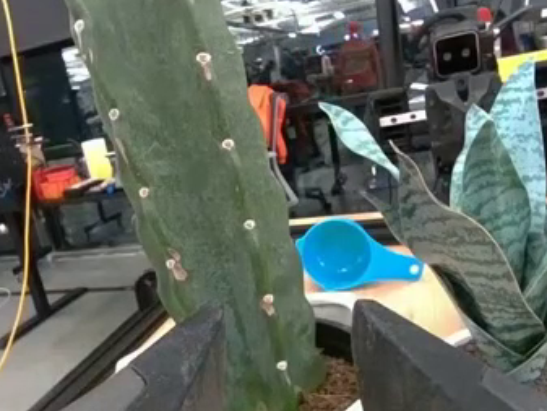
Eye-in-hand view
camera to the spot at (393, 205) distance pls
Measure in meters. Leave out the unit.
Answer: 0.275
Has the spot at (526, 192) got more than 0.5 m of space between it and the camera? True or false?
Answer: false
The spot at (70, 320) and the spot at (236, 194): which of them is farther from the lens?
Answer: spot at (70, 320)
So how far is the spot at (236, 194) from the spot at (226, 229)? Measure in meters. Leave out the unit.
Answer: 0.014
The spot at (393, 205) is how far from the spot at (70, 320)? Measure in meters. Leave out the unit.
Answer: 2.716
